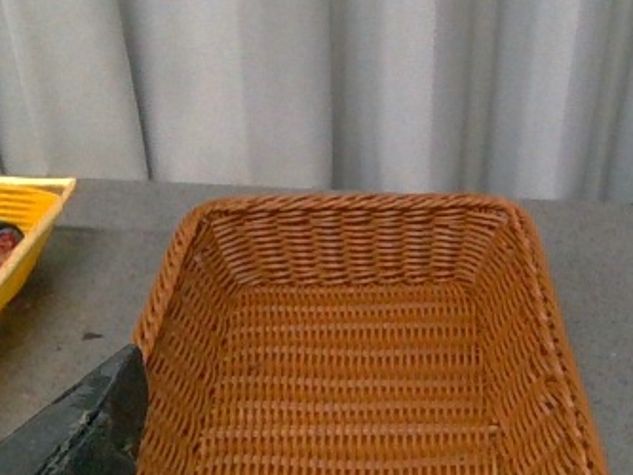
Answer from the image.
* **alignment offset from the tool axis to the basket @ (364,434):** left by 0.019 m; down by 0.264 m
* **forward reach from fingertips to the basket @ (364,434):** 0.230 m
